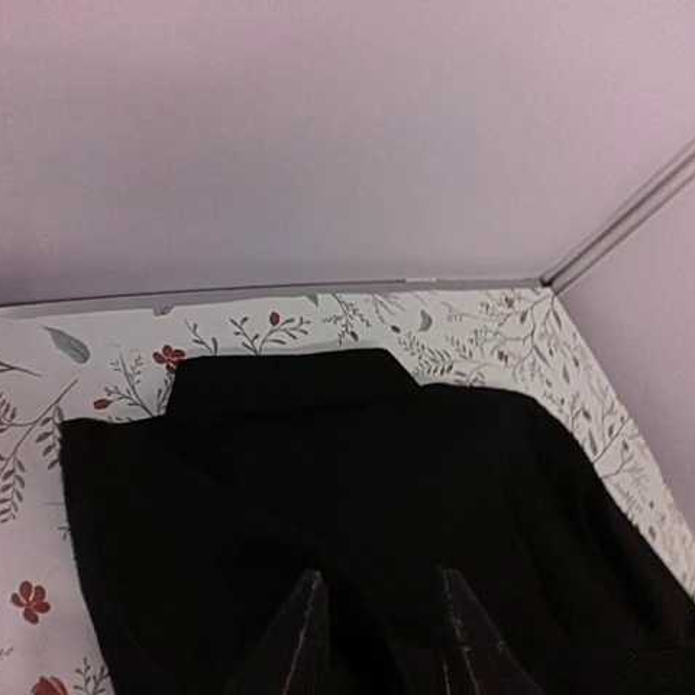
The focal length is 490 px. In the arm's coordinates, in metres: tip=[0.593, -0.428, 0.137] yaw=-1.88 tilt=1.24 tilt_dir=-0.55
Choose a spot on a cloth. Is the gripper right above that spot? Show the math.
Cloth: at (283, 469)
Where the gripper would land: (207, 631)
Gap right in the picture ≈ 0.028 m
Gap up in the picture ≈ 0.089 m
Picture right, in the arm's axes = (cos(yaw), sin(yaw)) = (cos(-1.88), sin(-1.88)) = (-0.304, -0.953)
Picture up, in the arm's axes = (-sin(yaw), cos(yaw)) = (0.953, -0.304)
Move = gap right · picture right + gap up · picture up = 0.028 · (-0.304, -0.953) + 0.089 · (0.953, -0.304) = (0.076, -0.054) m
Goal = tip + move = (0.593, -0.428) + (0.076, -0.054) = (0.669, -0.482) m
Length of the move = √(0.076² + (-0.054)²) = 0.093 m
Lined up (within 0.02 m)? 0.093 ≥ 0.02, so no
